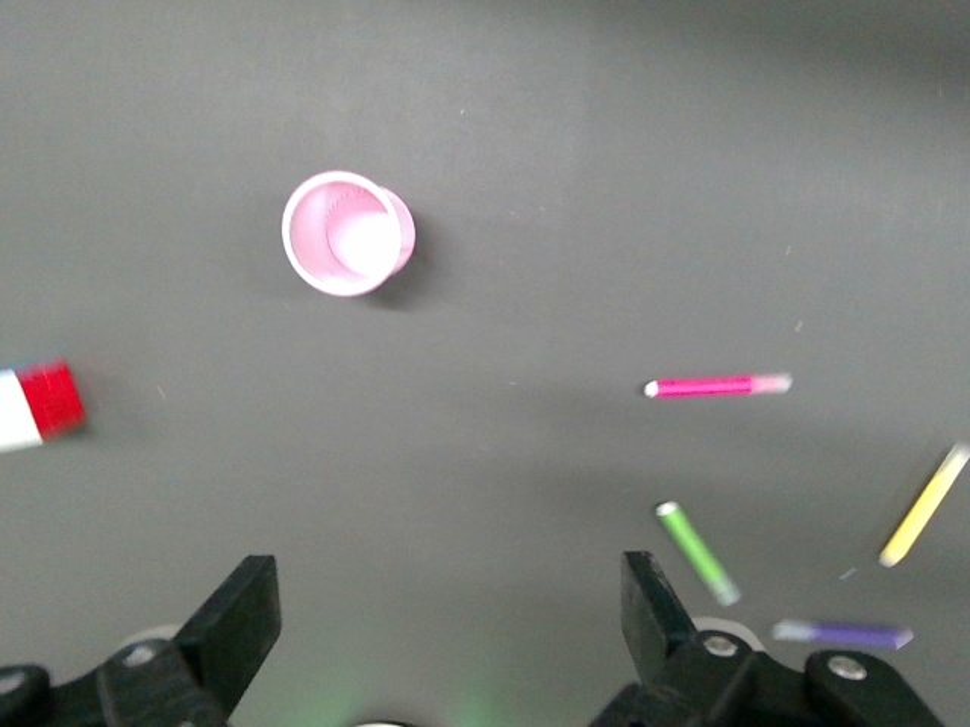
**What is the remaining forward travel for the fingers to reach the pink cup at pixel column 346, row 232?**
384 mm

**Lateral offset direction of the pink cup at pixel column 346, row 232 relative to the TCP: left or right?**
left

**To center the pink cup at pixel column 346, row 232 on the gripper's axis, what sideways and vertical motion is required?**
left 121 mm / up 154 mm

